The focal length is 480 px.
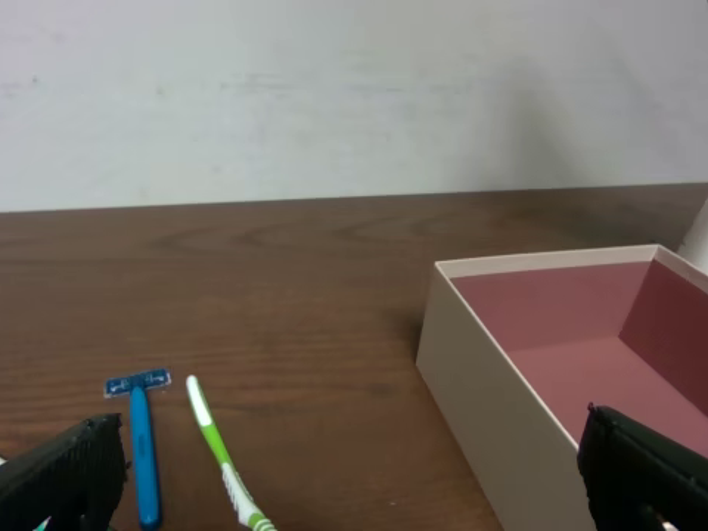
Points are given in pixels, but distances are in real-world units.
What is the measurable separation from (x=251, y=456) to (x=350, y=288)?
201 mm

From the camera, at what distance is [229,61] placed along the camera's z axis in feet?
1.706

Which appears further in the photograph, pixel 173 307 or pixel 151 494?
pixel 173 307

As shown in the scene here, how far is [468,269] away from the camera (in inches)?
12.93

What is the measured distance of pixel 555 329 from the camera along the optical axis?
0.386m

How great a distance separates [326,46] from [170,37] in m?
0.168

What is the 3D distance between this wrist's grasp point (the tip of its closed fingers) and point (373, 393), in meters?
0.254

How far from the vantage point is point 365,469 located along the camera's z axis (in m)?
0.286

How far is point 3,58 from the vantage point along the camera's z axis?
462 millimetres

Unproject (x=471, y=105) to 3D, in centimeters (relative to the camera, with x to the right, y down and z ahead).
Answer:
(15.2, -20.8, 62.4)

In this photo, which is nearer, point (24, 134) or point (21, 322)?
point (21, 322)

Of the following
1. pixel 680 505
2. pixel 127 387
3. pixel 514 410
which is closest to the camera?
pixel 680 505

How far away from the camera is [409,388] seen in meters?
0.347

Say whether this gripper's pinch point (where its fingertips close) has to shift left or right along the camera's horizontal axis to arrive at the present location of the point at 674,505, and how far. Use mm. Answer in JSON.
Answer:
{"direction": "right", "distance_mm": 50}

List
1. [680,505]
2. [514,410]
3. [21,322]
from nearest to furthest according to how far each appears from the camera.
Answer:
[680,505]
[514,410]
[21,322]

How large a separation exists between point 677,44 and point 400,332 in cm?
59.5

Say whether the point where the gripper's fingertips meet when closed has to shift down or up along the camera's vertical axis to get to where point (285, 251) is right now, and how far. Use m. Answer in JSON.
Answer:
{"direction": "up", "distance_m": 0.049}

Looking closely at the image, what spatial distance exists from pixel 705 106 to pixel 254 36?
67.2 centimetres

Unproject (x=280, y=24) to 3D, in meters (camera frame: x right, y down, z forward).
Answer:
(-0.079, -0.261, 0.515)

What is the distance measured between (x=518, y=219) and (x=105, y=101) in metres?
0.507

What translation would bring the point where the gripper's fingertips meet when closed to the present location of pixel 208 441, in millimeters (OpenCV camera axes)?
(-84, 72, 190)

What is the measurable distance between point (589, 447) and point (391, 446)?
0.225 metres

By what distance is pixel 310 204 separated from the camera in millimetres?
617

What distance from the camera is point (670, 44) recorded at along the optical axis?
0.655m

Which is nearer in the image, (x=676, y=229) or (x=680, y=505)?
(x=680, y=505)

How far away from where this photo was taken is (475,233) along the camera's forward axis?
57.8 cm

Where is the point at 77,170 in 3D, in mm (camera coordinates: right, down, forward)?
(-315, -108, 536)
